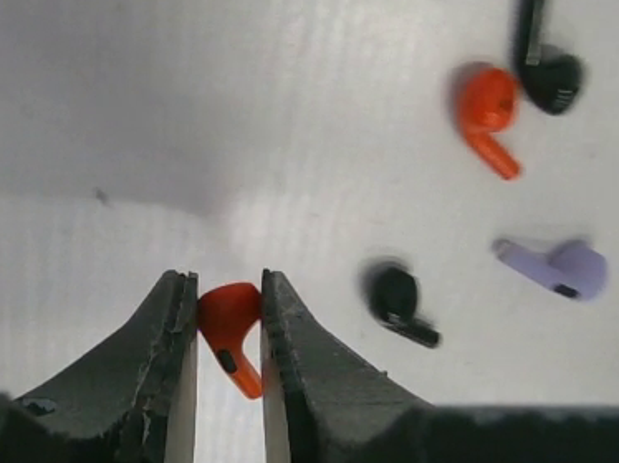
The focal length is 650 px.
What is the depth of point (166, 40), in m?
0.154
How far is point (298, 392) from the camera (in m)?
0.078
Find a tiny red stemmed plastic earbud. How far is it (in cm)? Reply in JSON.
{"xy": [230, 308], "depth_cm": 14.9}
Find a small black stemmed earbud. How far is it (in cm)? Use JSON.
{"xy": [550, 71], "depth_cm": 16.0}
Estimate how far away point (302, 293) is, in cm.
18.9
